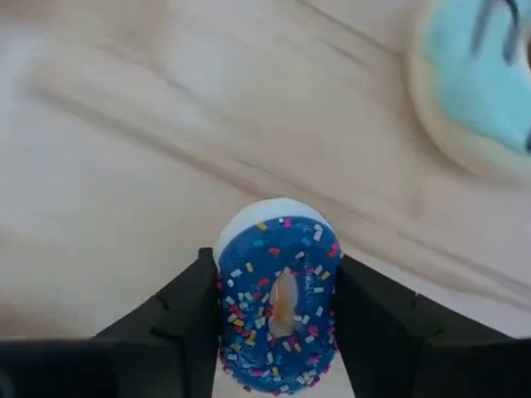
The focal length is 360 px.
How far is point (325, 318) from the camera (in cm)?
9.2
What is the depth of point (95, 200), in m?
0.130
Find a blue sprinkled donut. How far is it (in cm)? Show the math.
Location: (277, 299)
Edges: (221, 300), (333, 293)
Apparent size = √((333 - 221)² + (300 - 293)²) = 112 px
True size ≈ 2.9 cm
Distance = focal length · true size / apparent size = 360 · 2.9 / 112 = 9.3 cm
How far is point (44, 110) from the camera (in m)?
0.126
